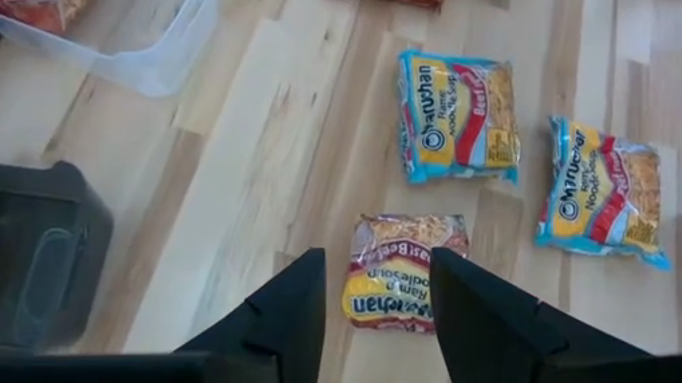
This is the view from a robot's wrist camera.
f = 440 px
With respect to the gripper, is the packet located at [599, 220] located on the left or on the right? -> For the packet located at [599, 220], it's right.
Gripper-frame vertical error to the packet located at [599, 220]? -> The gripper should go 10.6 cm down.
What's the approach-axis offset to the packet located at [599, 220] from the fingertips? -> Something like 27.4 cm.
